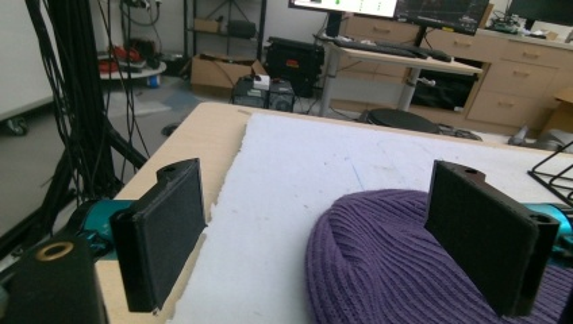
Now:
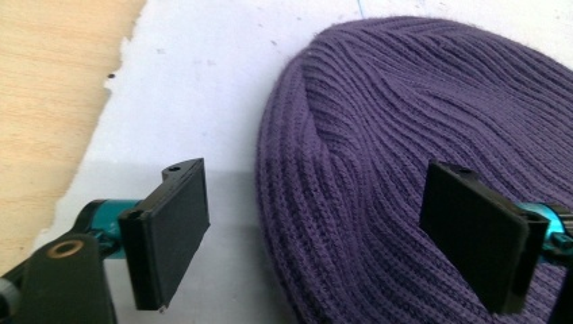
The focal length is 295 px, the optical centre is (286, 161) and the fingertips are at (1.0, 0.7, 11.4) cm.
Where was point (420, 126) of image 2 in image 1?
[409, 255]
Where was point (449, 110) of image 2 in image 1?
[427, 245]
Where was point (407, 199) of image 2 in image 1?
[408, 303]
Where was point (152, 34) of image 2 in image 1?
[228, 201]
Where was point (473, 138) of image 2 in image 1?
[446, 262]
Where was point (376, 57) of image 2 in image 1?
[374, 213]
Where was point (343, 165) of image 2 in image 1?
[361, 274]
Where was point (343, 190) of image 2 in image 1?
[363, 288]
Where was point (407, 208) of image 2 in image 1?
[409, 309]
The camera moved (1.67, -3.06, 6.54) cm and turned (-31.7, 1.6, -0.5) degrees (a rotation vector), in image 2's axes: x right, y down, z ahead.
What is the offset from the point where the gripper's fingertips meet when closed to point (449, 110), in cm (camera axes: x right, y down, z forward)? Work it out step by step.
Match in image 1: (427, 245)
Lens distortion: small, but the point shifts too little to triangulate reliably
Depth ≈ 14.5 cm
Right of the camera = (x - centre x) * depth / focal length = (449 - 286) * 14.5 / 295 = 8.0 cm
Down from the camera = (y - centre y) * depth / focal length = (110 - 161) * 14.5 / 295 = -2.5 cm
Offset = (right, down, depth) - fingertips = (8.0, -2.5, 14.5) - (1.0, 0.7, 11.4) = (7.0, -3.2, 3.1) cm
Between the fingers? no
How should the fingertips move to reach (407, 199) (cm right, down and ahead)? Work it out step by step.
Match in image 1: (408, 303)
Lens distortion: small
Corrected for the turn = (408, 303) rotated by (31.7, -1.6, 0.5) degrees = (387, 130)
Disparity in y = 130 - 199 = -69 px
Pixels from centre = 130 - 161 = -31 px
Depth = (focal length * move down - pixels from centre * move ahead) / disparity = (295 * (-3.06) - (-31) * 6.54) / (-69) = (-902.7 - (-202.74)) / (-69) = -699.96 / (-69) = 10.1 cm
Right of the camera = (x - centre x) * depth / focal length = (407 - 286) * 10.1 / 295 = 4.1 cm
Down from the camera = (y - centre y) * depth / focal length = (199 - 161) * 10.1 / 295 = 1.3 cm
Offset = (right, down, depth) - fingertips = (4.1, 1.3, 10.1) - (1.0, 0.7, 11.4) = (3.1, 0.6, -1.3) cm
Between the fingers? maybe
